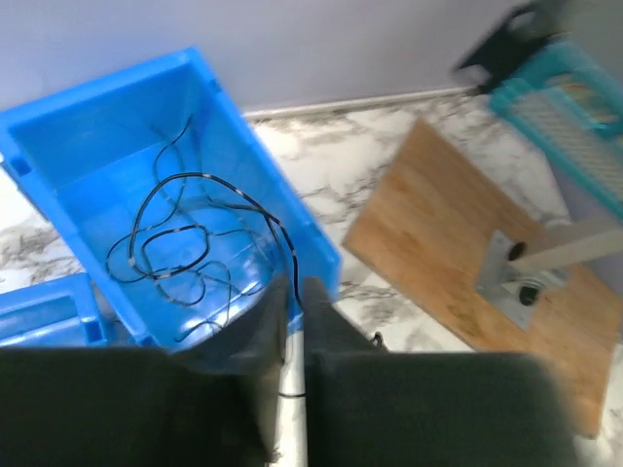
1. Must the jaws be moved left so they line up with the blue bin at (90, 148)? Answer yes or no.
Yes
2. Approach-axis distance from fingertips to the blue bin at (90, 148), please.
6.6 inches
